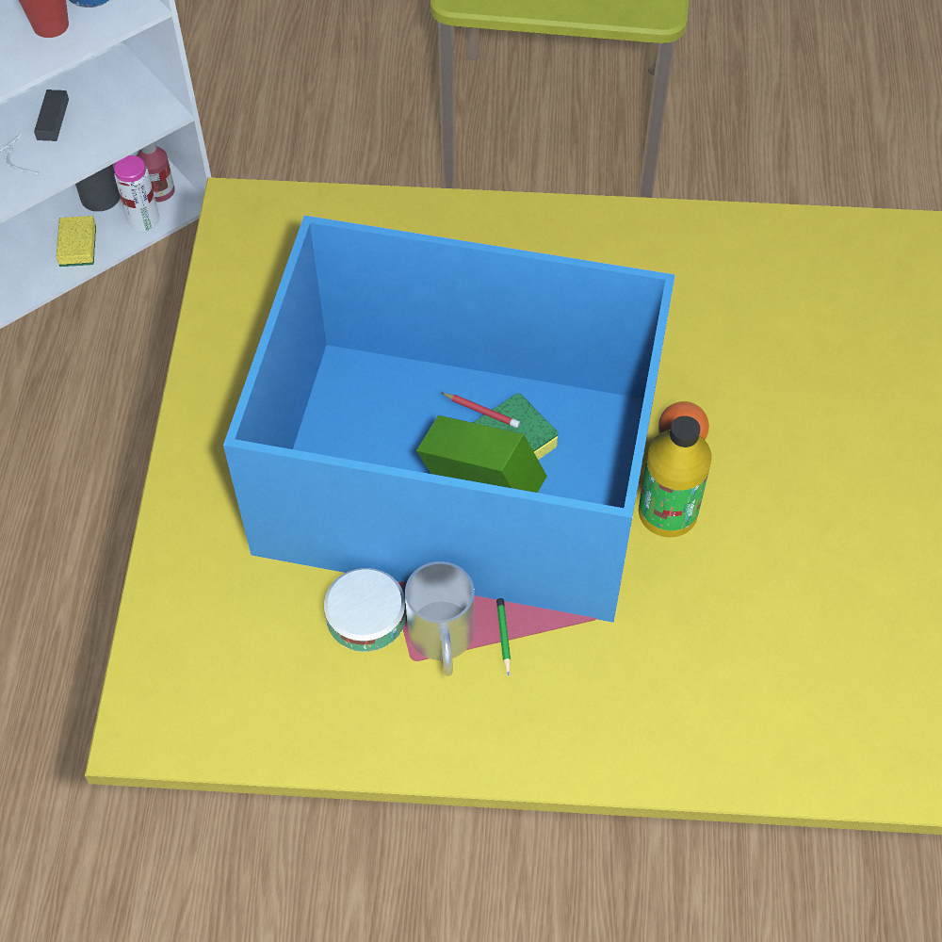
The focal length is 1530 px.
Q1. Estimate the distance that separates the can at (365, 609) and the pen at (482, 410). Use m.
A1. 0.28 meters

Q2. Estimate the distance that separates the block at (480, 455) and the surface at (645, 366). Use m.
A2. 0.25 meters

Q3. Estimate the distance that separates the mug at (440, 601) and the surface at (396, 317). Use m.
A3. 0.34 meters

